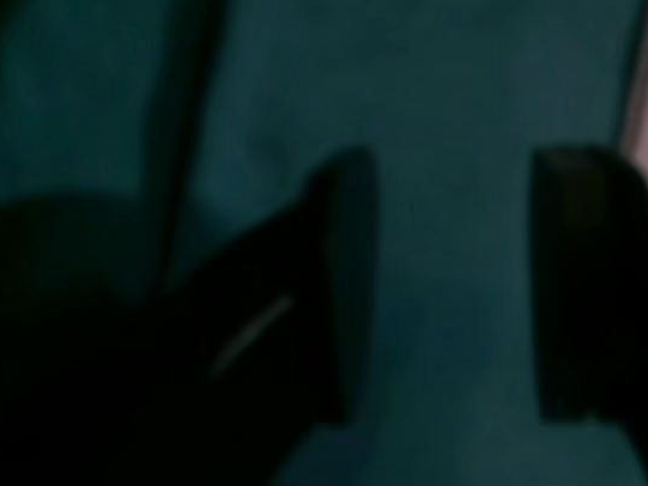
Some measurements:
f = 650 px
Estimate how far point [423, 479] lies from point [195, 25] in the physical scene. Use m. A rough figure will do. Just the number. Answer: 0.11
What's the depth of point [637, 121] in this frame? Use m. A rough figure will do. Just the number. Answer: 0.15
Estimate how far point [234, 7] lies from point [2, 238] in the physical scene. Use m. A rough figure will do. Just the number. Answer: 0.06
the depth at point [456, 378]? Use m. A rough figure will do. Just the number. Answer: 0.15
